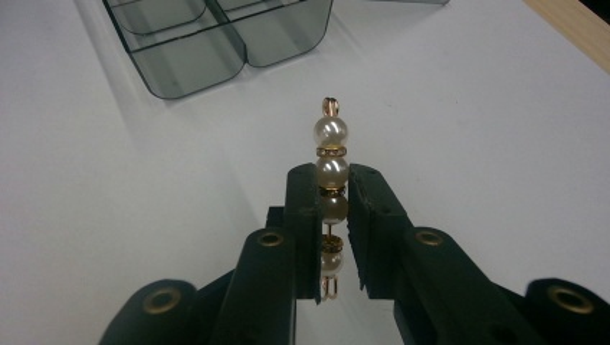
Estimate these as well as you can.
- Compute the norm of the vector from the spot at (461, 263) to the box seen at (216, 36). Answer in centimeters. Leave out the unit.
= 16
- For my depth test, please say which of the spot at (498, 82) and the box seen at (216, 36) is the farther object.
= spot at (498, 82)
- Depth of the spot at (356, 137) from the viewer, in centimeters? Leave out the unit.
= 19
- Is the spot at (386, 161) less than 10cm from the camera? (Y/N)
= N
